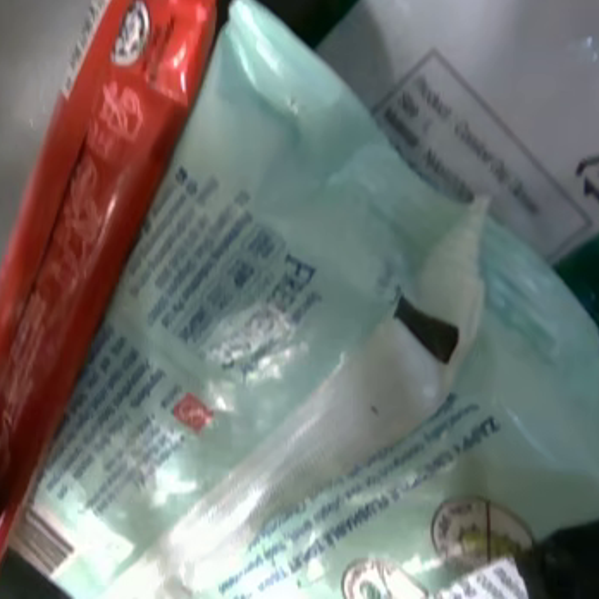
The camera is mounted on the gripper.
* **the long red packet located at (143, 50) horizontal side vs hand:** left
* **the pale green packet located at (203, 501) range from camera (centimetres):** 8.9
* **TCP lateral offset to the pale green packet located at (203, 501) (centimetres):** 0.4 left
